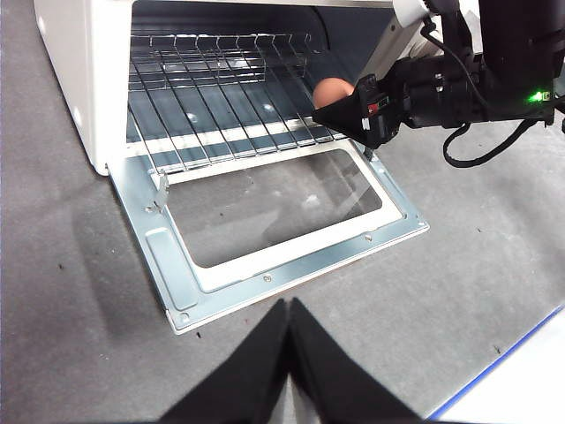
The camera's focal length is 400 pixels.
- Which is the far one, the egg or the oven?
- The egg.
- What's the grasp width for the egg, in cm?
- 4.2 centimeters.
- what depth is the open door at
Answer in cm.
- 43.5 centimeters.
